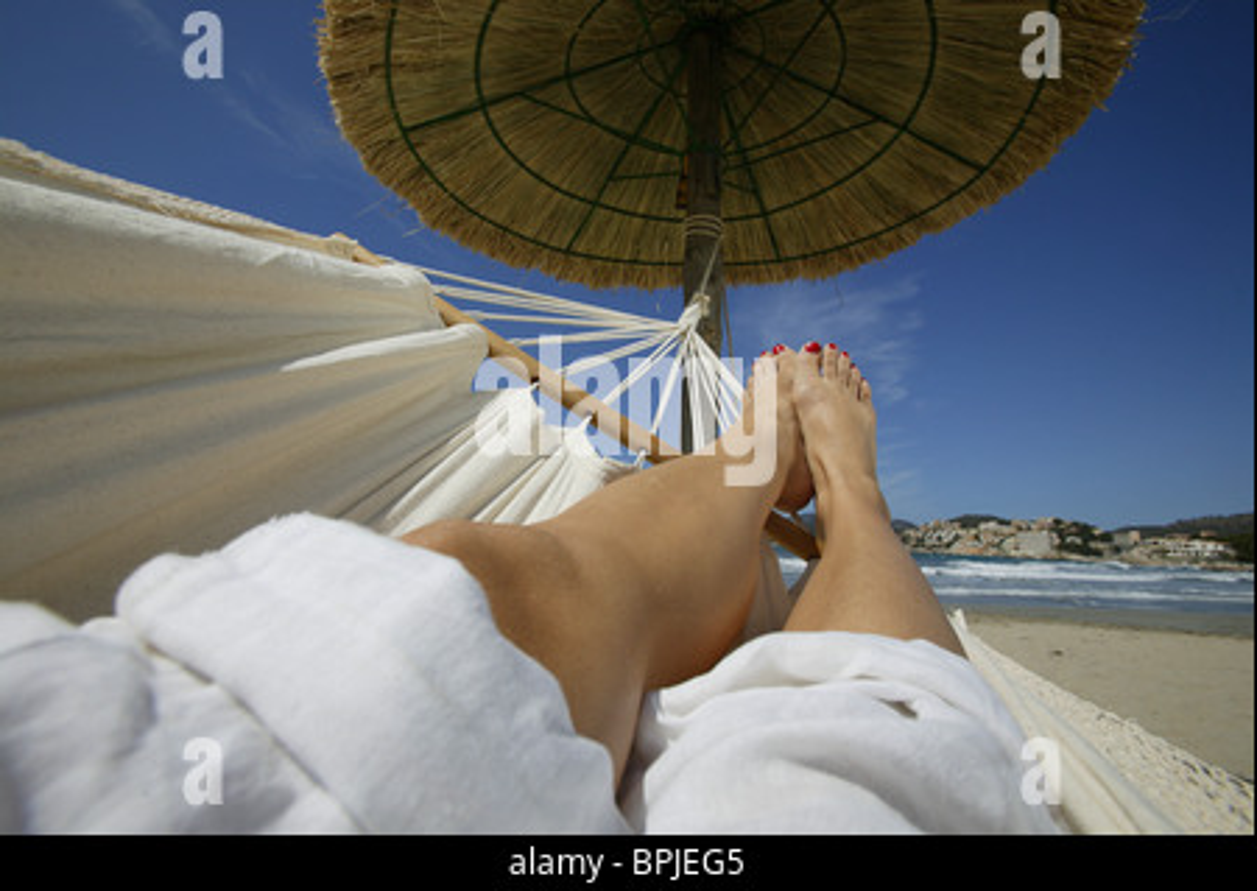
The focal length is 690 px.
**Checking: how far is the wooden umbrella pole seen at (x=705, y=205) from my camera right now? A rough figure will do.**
Around 2.0 meters.

